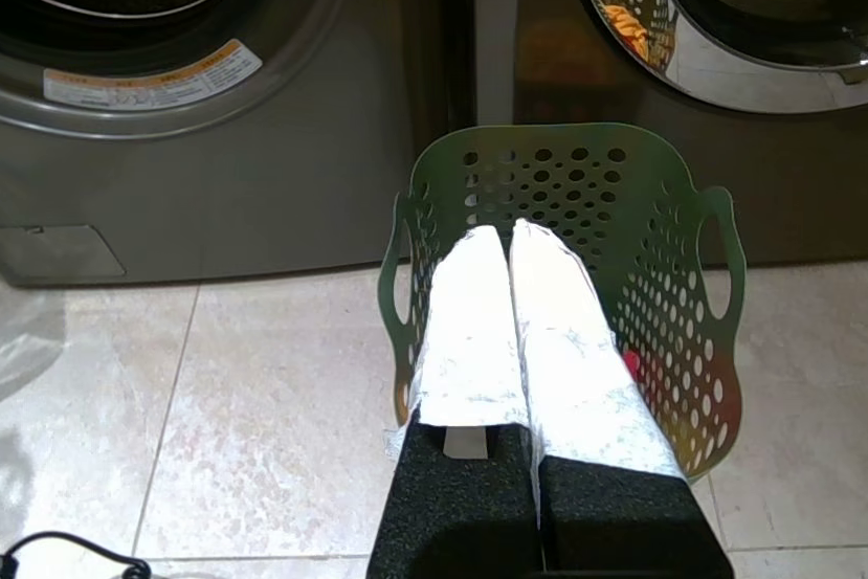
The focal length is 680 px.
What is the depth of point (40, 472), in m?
0.85
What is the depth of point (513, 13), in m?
0.69
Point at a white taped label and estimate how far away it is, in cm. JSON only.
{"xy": [157, 91], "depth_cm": 77.4}
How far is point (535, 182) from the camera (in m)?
0.79
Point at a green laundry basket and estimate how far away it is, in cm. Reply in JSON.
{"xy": [585, 178], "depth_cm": 78.8}
